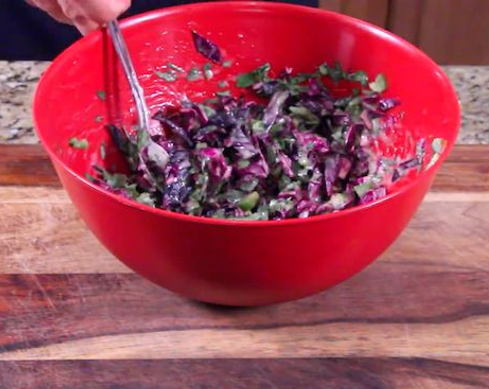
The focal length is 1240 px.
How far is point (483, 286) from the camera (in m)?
0.688
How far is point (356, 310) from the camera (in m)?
0.672
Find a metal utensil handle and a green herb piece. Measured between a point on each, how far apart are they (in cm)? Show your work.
Metal utensil handle: pixel (129, 74), depth ≈ 72.8 cm
Green herb piece: pixel (253, 76), depth ≈ 76.9 cm
Offset in the image plane ≈ 7.3 cm
Depth offset = 76.9 - 72.8 = 4.1 cm
Distance = sqrt(offset in the image plane^2 + depth offset^2) = sqrt(7.3^2 + 4.1^2) = 8.4 cm
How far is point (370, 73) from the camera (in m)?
0.737
